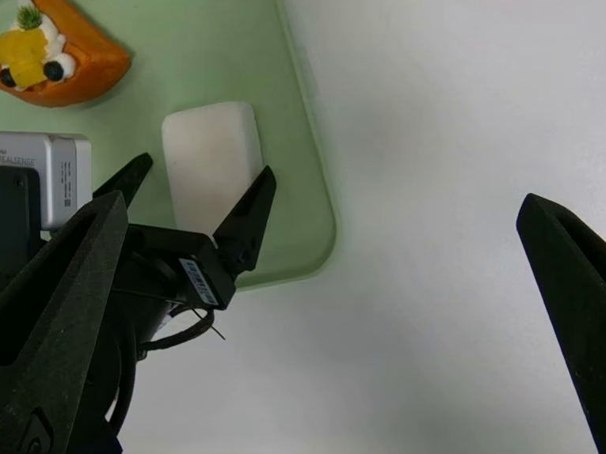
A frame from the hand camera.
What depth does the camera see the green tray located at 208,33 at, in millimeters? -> 339 mm.
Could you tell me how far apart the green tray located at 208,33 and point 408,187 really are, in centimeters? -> 16.6 cm.
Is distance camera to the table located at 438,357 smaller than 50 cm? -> Yes.
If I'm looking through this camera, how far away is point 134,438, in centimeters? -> 41.8 cm.
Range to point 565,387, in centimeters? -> 30.1 cm.
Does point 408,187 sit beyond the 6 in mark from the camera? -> Yes.
